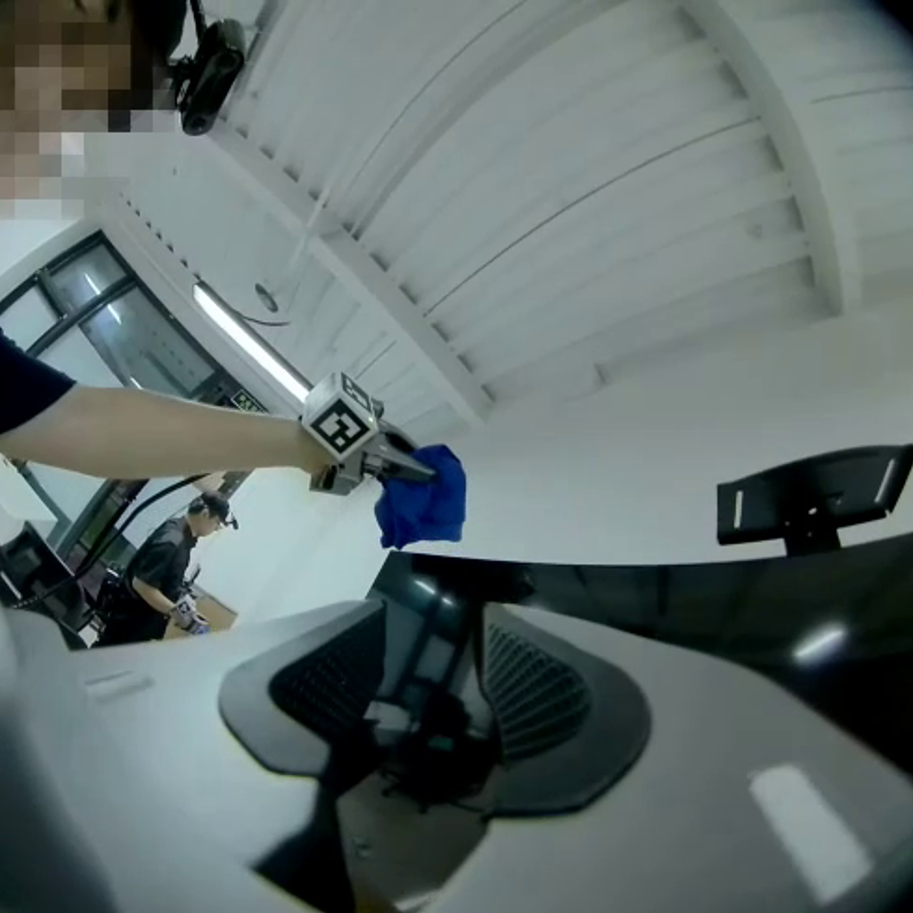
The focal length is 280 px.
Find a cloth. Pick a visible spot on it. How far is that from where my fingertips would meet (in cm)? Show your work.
Where the fingertips would meet: pixel (419, 600), depth ≈ 10.7 cm
Cloth: pixel (422, 494), depth ≈ 40.9 cm
Forward = object depth − fingertip depth = 40.9 − 10.7 = 30.2 cm
Right of the fingertips ≈ -1.5 cm
Down from the fingertips ≈ -1.4 cm
Straight-line distance = √(forward² + right² + down²) = √(30.2² + (-1.5)² + (-1.4)²) = 30.3 cm
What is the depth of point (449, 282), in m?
1.224
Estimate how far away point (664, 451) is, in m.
0.758
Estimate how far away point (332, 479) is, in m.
0.374
